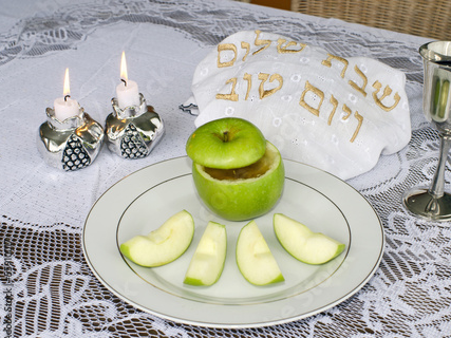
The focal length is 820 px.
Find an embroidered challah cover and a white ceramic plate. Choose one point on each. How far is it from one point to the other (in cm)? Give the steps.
Embroidered challah cover: pixel (306, 100), depth: about 85.5 cm
White ceramic plate: pixel (232, 288), depth: about 66.5 cm
Offset across the image: about 18.4 cm
Depth offset = 85.5 - 66.5 = 19.0 cm
Straight-line distance = sqrt(offset across the image^2 + depth offset^2) = sqrt(18.4^2 + 19.0^2) = 26.4 cm
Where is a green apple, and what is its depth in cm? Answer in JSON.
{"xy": [240, 180], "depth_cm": 73.5}
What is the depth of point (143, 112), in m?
0.849
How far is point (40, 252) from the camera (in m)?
0.715
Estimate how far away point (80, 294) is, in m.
0.671
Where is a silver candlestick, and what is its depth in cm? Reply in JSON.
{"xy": [70, 141], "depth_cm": 81.4}
